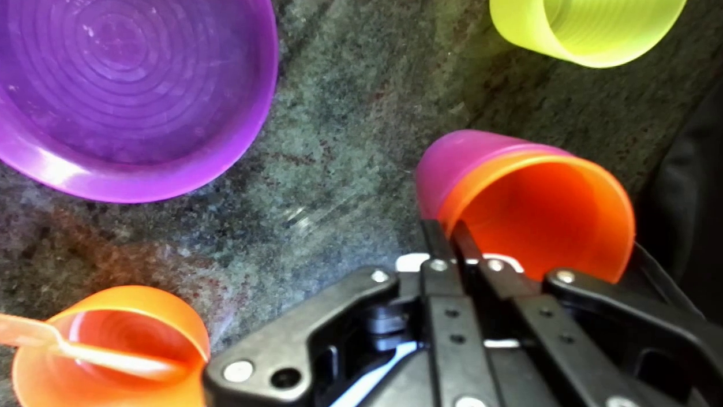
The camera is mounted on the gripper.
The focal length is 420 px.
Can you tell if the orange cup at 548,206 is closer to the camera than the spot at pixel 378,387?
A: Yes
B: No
B: No
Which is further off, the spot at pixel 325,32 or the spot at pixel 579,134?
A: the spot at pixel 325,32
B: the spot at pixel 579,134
B: the spot at pixel 579,134
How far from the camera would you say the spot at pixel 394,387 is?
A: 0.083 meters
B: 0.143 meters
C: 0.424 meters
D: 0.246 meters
A: 0.083 meters
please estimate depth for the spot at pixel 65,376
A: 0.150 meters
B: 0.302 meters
B: 0.302 meters
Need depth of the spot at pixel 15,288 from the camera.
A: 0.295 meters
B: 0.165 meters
A: 0.295 meters
